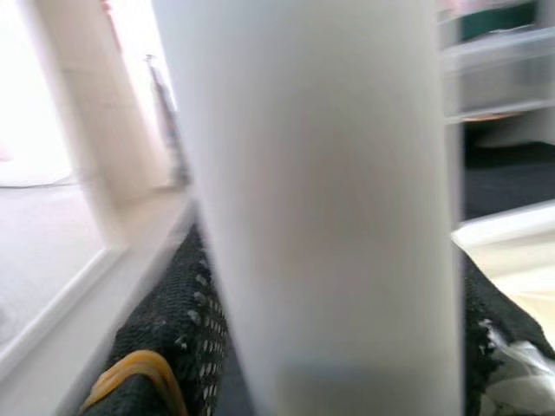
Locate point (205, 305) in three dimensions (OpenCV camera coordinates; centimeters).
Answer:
(-1.3, 1.8, 6.3)

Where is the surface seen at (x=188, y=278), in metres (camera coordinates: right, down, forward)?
(-0.017, 0.014, 0.066)

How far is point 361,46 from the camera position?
53 millimetres

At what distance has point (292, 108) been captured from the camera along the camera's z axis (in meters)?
0.05

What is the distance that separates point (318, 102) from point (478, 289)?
47mm

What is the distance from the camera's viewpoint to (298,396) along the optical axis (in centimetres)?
6.3

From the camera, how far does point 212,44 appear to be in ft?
0.19

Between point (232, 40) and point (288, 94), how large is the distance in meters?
0.01

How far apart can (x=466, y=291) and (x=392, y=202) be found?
0.03m

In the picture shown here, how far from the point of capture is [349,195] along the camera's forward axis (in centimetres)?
5.8

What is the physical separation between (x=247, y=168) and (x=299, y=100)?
15mm

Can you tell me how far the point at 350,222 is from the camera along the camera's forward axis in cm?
5.9

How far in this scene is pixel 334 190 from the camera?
0.06 metres

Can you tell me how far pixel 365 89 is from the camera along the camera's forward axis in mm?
55

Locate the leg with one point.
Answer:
(321,217)
